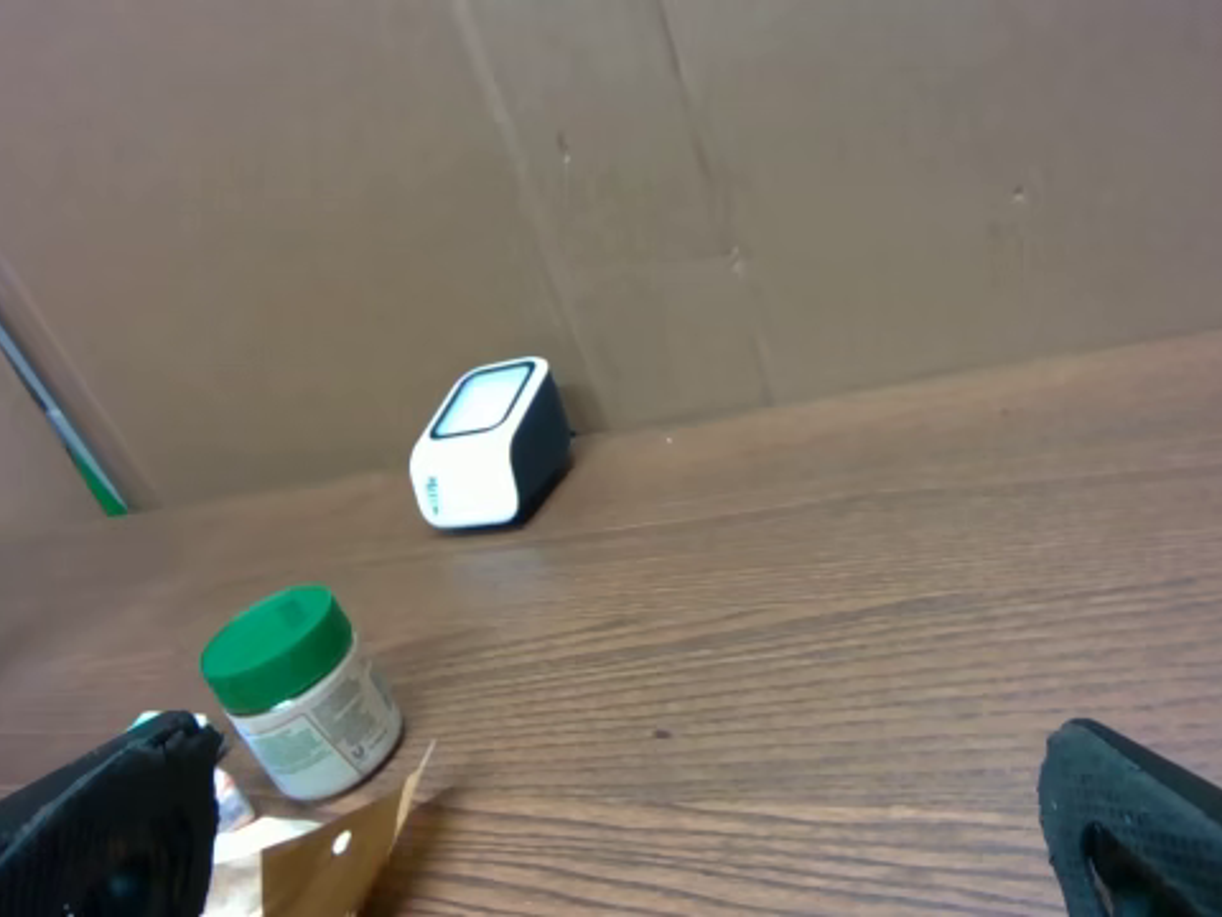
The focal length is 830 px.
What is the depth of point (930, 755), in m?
0.309
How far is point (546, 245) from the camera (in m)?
0.650
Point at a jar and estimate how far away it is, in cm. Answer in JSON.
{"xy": [291, 676], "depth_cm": 36.7}
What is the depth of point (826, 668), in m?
0.368
